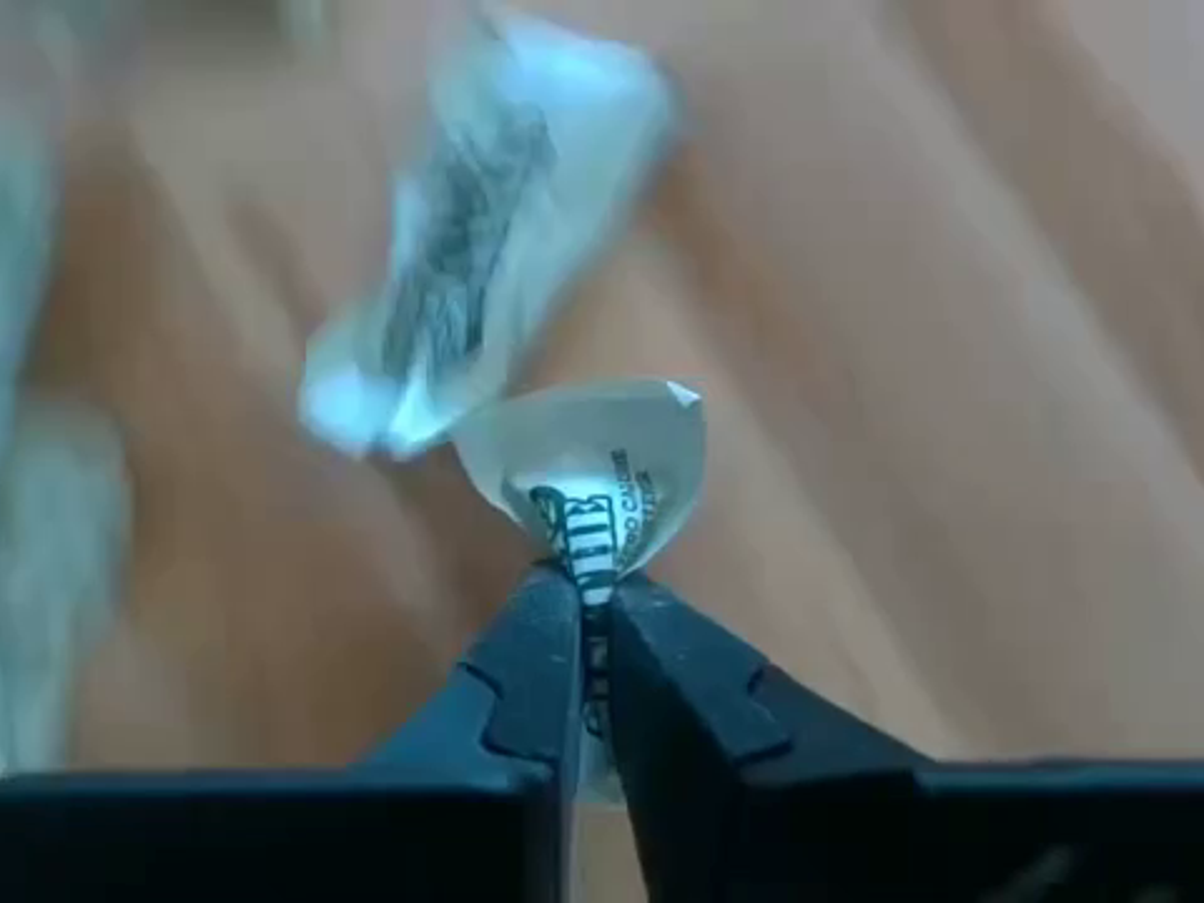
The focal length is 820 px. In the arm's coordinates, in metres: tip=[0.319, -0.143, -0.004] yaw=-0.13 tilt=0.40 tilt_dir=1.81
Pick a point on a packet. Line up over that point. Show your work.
Packet: pixel (553, 109)
Where the gripper would land: (596, 587)
Error right in the picture ≈ -0.007 m
Error up in the picture ≈ 0.066 m
Picture right, in the arm's axes = (cos(yaw), sin(yaw)) = (cos(-0.13), sin(-0.13)) = (0.992, -0.130)
Picture up, in the arm's axes = (-sin(yaw), cos(yaw)) = (0.130, 0.992)
Move = error right × picture right + error up × picture up = -0.007 × (0.992, -0.130) + 0.066 × (0.130, 0.992) = (0.002, 0.066) m
Goal = tip + move = (0.319, -0.143) + (0.002, 0.066) = (0.321, -0.077) m
Length of the move = √(0.002² + 0.066²) = 0.066 m
Already lined up (within 0.02 m)? 0.066 ≥ 0.02, so no
